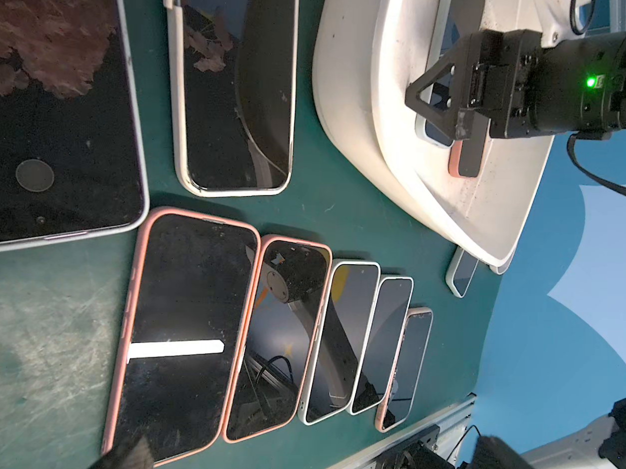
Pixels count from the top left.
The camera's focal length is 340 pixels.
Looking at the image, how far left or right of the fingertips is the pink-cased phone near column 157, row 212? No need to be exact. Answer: left 81 millimetres
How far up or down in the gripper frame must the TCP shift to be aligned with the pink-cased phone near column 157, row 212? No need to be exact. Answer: up 26 millimetres
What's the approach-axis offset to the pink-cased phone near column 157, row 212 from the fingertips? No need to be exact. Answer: 103 millimetres
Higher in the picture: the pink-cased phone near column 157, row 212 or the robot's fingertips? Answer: the pink-cased phone near column 157, row 212
